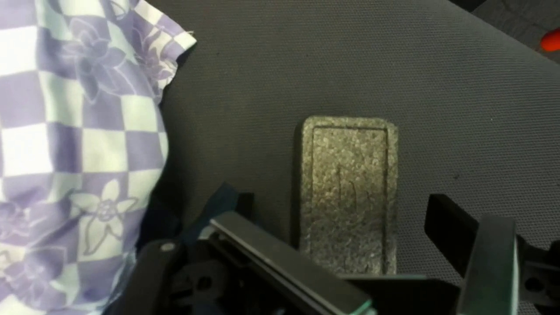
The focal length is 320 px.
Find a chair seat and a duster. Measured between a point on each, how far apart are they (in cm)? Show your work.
Chair seat: pixel (245, 87), depth ~ 19.1 cm
Duster: pixel (348, 188), depth ~ 16.4 cm
Offset across the image ~ 8.0 cm
Depth offset = 19.1 - 16.4 = 2.7 cm
Distance = sqrt(offset across the image**2 + depth offset**2) = sqrt(8.0**2 + 2.7**2) = 8.4 cm
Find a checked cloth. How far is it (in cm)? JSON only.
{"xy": [105, 144], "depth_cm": 11.7}
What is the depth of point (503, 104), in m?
0.191
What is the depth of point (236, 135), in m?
0.190
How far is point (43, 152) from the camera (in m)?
0.101
